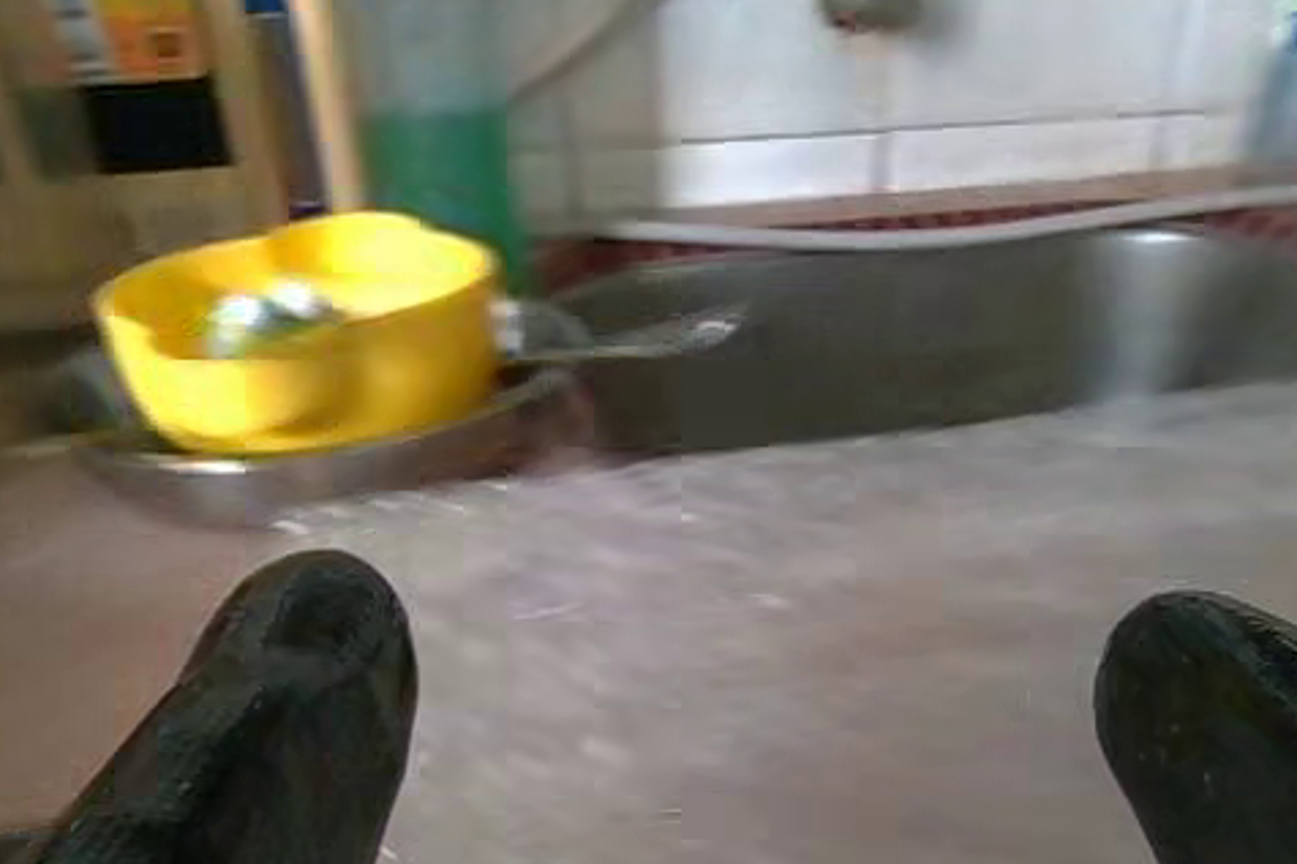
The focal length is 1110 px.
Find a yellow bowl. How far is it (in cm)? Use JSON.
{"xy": [412, 358], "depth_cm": 29.5}
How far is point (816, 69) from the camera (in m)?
0.633
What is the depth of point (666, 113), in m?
0.625
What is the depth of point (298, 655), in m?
0.082
